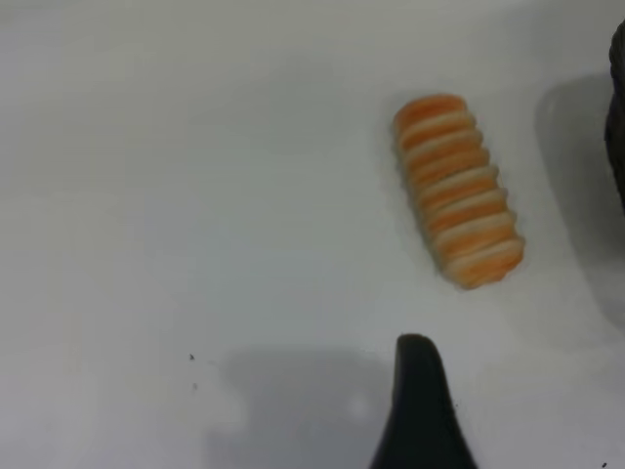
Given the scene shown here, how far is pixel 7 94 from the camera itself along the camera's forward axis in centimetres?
50.1

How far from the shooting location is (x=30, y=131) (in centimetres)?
49.3

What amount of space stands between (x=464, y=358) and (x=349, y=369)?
0.279ft

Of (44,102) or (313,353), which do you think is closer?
(313,353)

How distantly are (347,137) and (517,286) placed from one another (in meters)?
0.18

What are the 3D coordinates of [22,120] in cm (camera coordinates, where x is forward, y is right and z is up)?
(49.5, -24.2, 9.9)

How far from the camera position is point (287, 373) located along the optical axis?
44.0 centimetres

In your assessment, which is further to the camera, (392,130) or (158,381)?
(392,130)

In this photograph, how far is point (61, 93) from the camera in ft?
1.64

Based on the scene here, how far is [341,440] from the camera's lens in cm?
42.6

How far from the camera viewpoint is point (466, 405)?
432 millimetres

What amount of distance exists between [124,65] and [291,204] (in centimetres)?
18.8

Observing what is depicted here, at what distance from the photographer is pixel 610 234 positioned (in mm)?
464

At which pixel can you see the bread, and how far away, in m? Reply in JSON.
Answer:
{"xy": [458, 191], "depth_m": 0.431}

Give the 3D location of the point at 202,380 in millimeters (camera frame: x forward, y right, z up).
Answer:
(440, -85, -102)

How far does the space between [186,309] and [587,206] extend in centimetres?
32.0

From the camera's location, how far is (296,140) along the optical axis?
1.601ft
